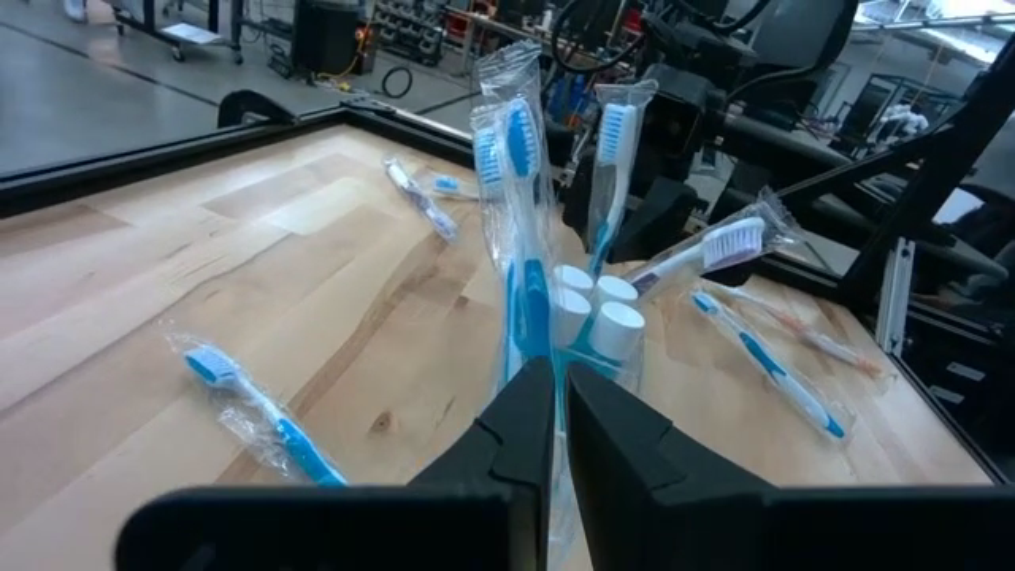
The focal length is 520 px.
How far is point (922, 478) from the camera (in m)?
0.384
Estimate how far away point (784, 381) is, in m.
0.427
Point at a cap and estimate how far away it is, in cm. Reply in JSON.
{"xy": [619, 325], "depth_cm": 24.2}
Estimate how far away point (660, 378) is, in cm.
39.3
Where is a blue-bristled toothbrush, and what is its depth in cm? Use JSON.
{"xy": [790, 387], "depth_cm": 42.0}
